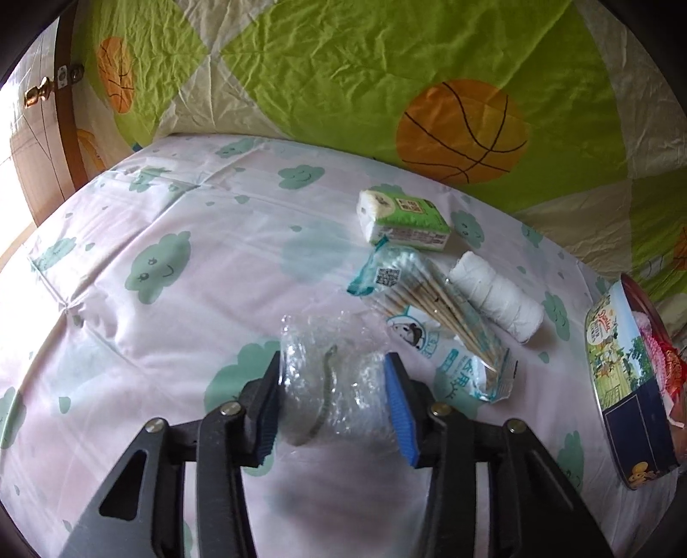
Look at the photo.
What depth does the camera see the surface at (475,155) at in centimeters? -> Approximately 24.2 cm.
what depth is the surface at (395,413) at
(in centimeters) -> Approximately 9.1 cm.
Please compute the straight-line distance between the surface at (289,171) and the surface at (381,195). (in centimeters) -> Approximately 12.2 cm.
Can you tell how far the surface at (289,171) is from the camera in centimeters? -> Approximately 26.6 cm.
